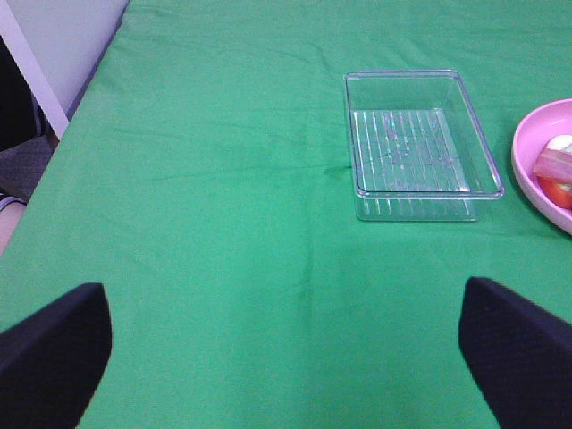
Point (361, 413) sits 32.9 centimetres from the camera.
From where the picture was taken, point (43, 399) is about 9.0 centimetres away.
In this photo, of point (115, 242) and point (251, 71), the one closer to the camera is point (115, 242).
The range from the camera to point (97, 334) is 11.3 centimetres.
